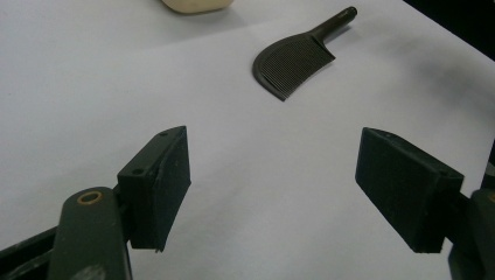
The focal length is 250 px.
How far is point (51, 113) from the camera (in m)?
0.157
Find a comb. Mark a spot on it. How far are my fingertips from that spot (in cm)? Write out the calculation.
Where the fingertips would meet: pixel (270, 144), depth ≈ 11.2 cm
Comb: pixel (298, 55), depth ≈ 26.6 cm
Ahead = object depth − fingertip depth = 26.6 − 11.2 = 15.4 cm
Right of the fingertips ≈ 4.3 cm
Down from the fingertips ≈ -9.1 cm
Total distance = √(ahead² + right² + down²) = √(15.4² + 4.3² + (-9.1)²) = 18.4 cm
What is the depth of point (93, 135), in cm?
15.7
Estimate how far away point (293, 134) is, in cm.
20.9
